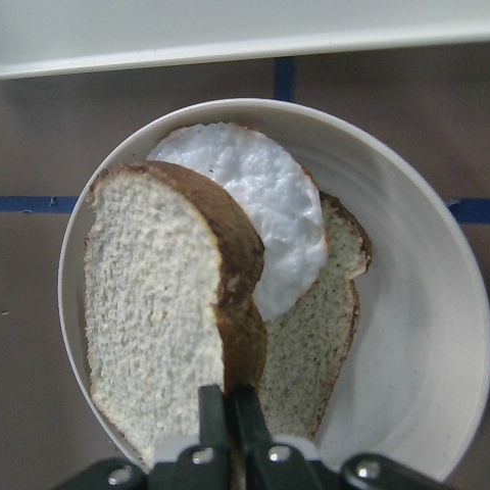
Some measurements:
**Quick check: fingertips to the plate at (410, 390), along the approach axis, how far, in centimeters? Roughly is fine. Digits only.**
4

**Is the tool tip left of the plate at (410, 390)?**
yes

